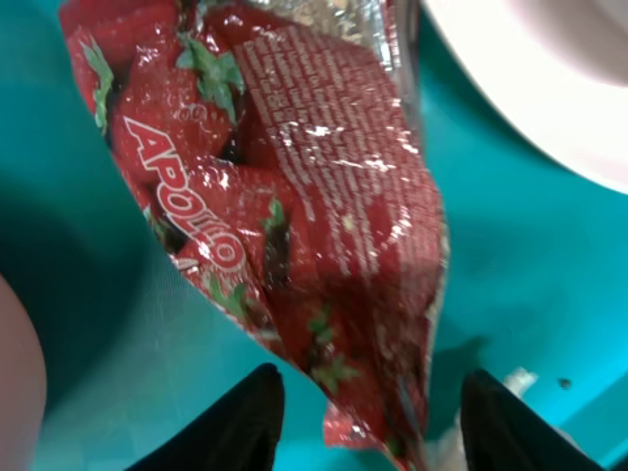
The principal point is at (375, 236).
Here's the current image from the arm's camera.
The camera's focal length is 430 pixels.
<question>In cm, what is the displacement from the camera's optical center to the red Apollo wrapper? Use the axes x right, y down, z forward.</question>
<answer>[-2.1, -2.1, 6.8]</answer>
